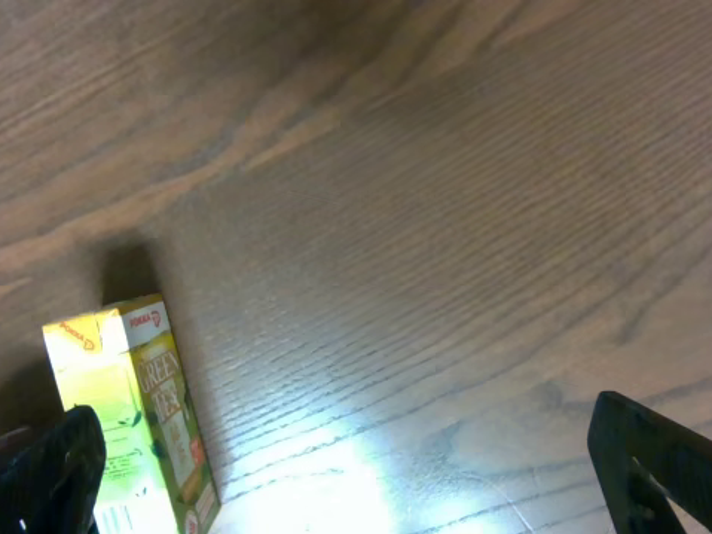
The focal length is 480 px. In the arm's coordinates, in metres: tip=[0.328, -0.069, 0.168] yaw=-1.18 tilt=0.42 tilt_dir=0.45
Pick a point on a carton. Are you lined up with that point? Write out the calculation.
Carton: at (110, 347)
Going straight down, the gripper lands at: (345, 324)
Offset right in the image: about -0.107 m
Offset up in the image: about -0.006 m
Image right, in the arm's axes = (cos(yaw), sin(yaw)) = (cos(-1.18), sin(-1.18)) = (0.381, -0.925)
Image up, in the arm's axes = (-sin(yaw), cos(yaw)) = (0.925, 0.381)
Move = offset right * image right + offset up * image up = -0.107 * (0.381, -0.925) + (-0.006) * (0.925, 0.381) = (-0.046, 0.097) m
Goal = tip + move = (0.328, -0.069) + (-0.046, 0.097) = (0.282, 0.028) m
Distance to move = sqrt((-0.046)^2 + 0.097^2) = 0.107 m
Lined up (within 0.02 m)? 0.107 >= 0.02, so no
